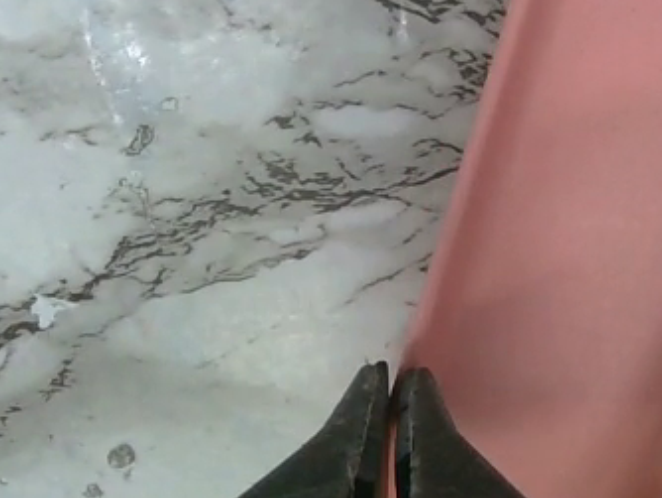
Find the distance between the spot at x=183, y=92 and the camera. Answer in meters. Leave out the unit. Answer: 0.152
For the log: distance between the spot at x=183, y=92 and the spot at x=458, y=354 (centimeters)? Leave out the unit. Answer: 7.3
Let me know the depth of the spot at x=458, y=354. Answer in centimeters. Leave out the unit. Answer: 15.4
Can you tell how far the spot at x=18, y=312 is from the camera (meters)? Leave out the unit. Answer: 0.173
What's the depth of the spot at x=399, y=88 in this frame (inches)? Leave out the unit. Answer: 5.7
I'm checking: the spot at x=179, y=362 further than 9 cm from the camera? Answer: Yes
